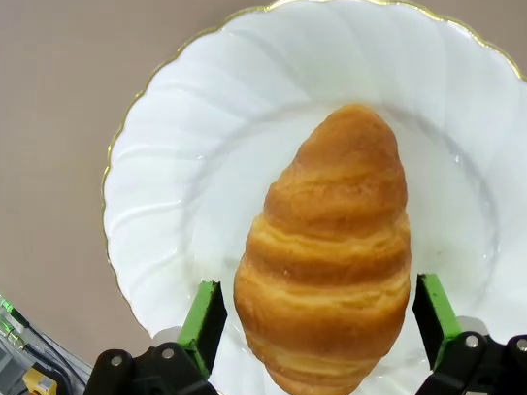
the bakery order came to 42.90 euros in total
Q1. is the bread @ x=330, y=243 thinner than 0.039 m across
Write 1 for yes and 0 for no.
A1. 0

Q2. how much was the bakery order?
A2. 42.90 euros

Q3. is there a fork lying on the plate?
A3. no, there's no fork on the plate.

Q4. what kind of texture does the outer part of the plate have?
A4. curved, fluted ridges

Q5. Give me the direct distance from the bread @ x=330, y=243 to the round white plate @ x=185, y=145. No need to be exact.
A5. 0.07 m.

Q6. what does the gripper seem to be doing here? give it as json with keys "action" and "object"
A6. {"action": "picking up or placing", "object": "croissant"}

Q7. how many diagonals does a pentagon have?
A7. a pentagon has five diagonals.

